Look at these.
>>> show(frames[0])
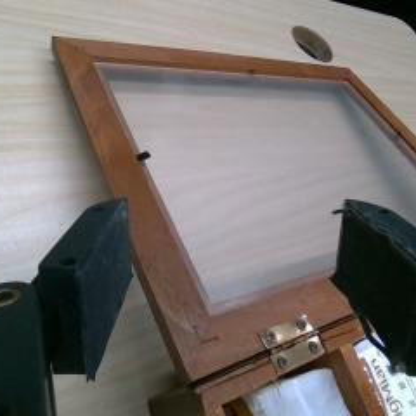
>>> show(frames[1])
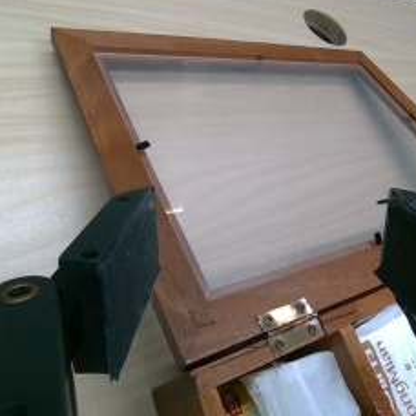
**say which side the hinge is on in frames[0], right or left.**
Right

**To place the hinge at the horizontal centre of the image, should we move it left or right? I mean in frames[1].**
Left

